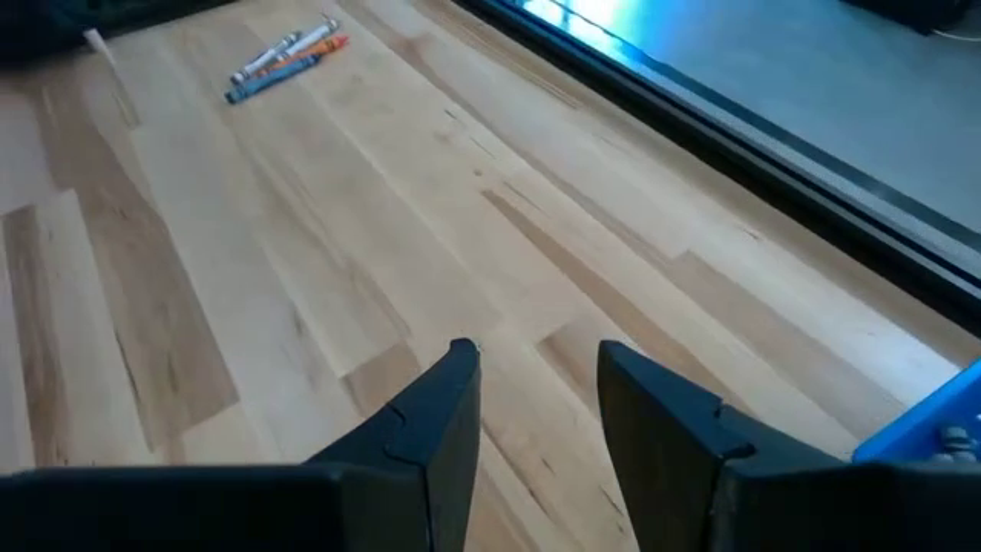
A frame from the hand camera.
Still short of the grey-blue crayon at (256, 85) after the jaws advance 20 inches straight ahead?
no

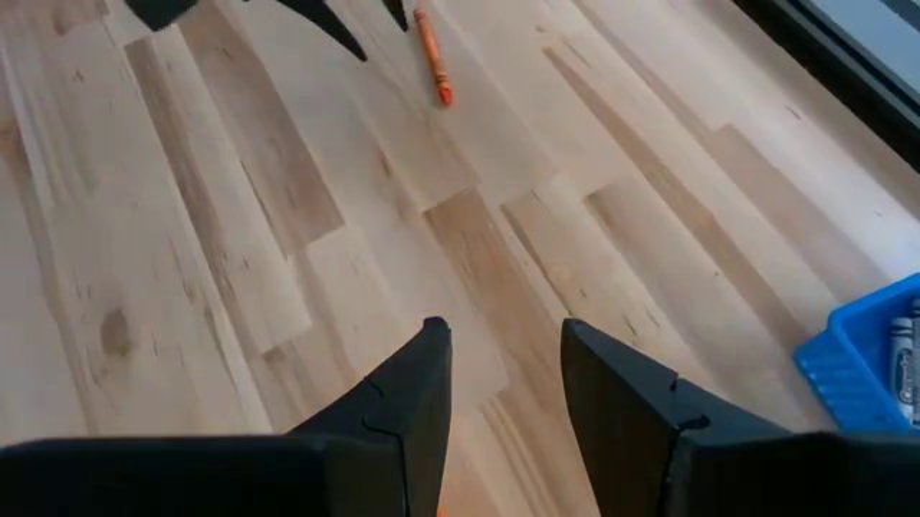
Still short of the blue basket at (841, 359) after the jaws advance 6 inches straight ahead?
no

